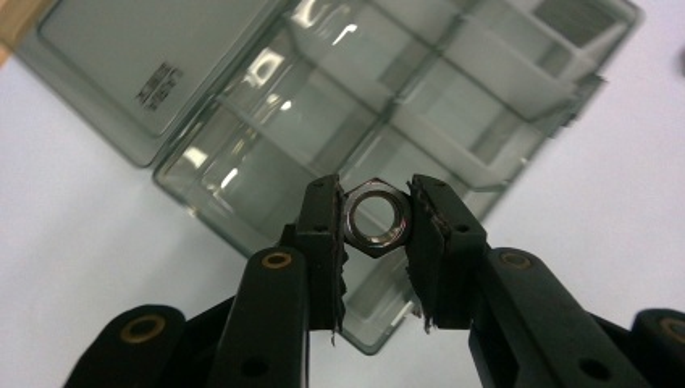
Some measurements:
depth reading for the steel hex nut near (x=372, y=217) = 8 inches
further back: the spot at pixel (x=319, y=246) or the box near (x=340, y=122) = the box near (x=340, y=122)
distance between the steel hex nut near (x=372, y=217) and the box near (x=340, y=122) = 2 inches
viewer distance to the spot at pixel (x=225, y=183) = 8 inches
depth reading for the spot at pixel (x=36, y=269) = 8 inches
